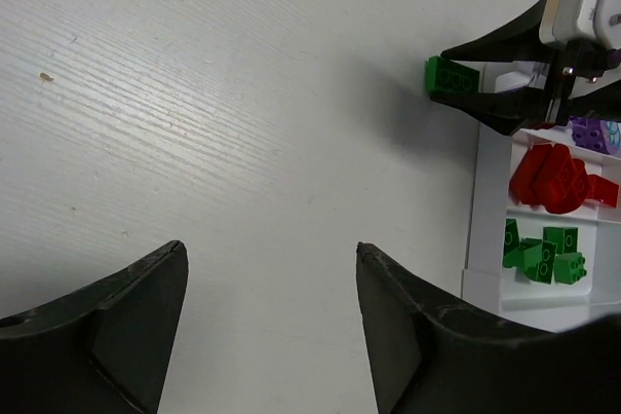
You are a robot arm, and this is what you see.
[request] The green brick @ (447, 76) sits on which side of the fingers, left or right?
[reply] Right
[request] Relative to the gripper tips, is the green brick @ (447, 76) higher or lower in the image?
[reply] Higher
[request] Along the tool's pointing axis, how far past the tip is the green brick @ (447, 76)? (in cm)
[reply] About 25.6 cm
